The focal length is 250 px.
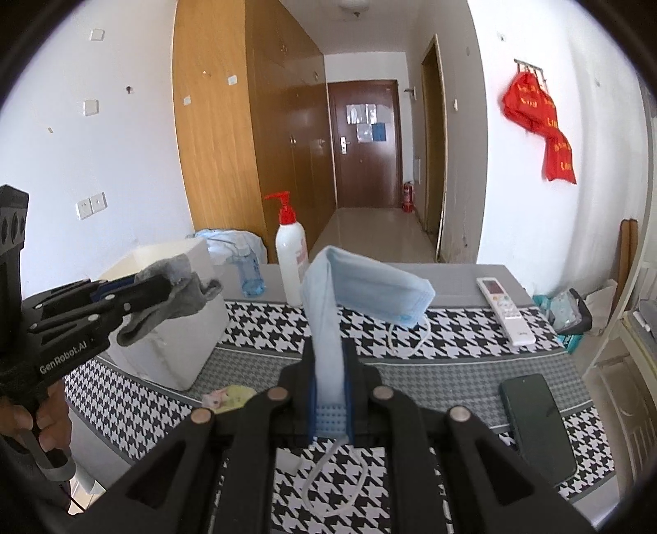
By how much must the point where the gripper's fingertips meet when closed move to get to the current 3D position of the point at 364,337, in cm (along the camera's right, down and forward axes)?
(5.3, 5.0, 23.9)

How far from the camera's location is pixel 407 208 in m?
3.46

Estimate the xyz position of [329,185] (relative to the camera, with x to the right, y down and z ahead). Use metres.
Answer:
(0.009, -1.310, 3.346)

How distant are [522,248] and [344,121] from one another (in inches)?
121.31

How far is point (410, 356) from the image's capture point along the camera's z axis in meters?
0.32

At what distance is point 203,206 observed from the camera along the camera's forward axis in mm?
1508

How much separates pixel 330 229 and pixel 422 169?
1355 millimetres

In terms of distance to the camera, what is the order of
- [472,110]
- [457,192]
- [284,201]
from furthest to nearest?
[457,192], [472,110], [284,201]

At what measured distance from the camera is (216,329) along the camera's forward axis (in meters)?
0.38

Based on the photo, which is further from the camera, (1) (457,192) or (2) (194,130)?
(1) (457,192)

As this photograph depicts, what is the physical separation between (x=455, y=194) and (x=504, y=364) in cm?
163.7

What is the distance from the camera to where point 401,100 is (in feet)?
9.35

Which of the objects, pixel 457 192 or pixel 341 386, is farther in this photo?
pixel 457 192

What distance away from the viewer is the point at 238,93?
42.91 inches

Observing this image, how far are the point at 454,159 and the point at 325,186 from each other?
1.94 meters

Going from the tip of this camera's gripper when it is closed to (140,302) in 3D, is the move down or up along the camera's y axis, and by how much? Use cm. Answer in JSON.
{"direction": "up", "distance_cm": 2.2}

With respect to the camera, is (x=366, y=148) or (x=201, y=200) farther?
(x=366, y=148)

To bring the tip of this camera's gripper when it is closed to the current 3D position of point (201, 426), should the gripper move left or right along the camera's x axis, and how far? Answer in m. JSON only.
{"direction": "left", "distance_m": 0.038}

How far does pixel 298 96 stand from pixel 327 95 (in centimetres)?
151.2

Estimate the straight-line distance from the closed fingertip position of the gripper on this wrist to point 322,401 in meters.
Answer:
0.04

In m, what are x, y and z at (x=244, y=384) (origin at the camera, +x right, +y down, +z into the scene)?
(-0.115, 0.142, 0.306)

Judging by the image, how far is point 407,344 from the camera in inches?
13.56

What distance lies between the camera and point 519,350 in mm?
293

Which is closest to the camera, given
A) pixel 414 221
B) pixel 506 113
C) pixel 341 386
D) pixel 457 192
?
pixel 341 386

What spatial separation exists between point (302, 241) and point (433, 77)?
266.6 cm

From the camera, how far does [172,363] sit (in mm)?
262

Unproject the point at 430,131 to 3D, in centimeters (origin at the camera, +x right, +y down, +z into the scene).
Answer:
(106.4, -154.5, 213.9)
